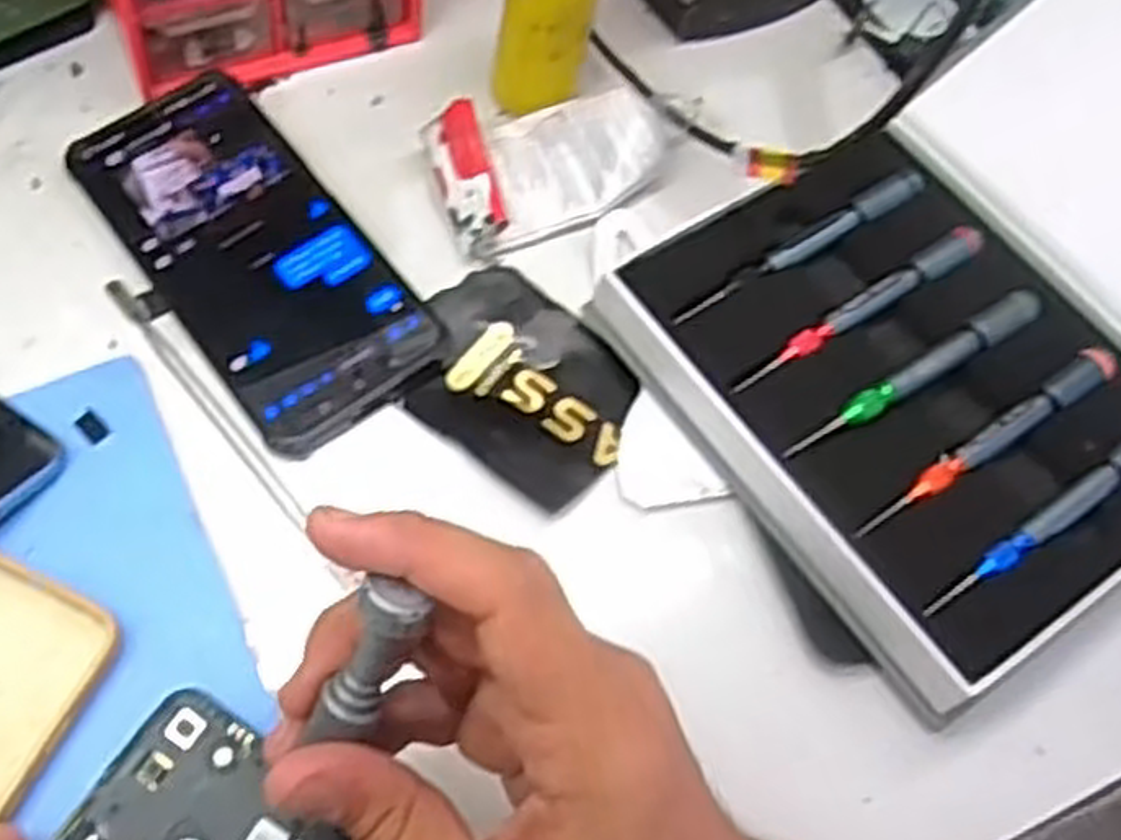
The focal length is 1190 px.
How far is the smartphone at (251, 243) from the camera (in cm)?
45.4
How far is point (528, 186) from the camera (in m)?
0.457
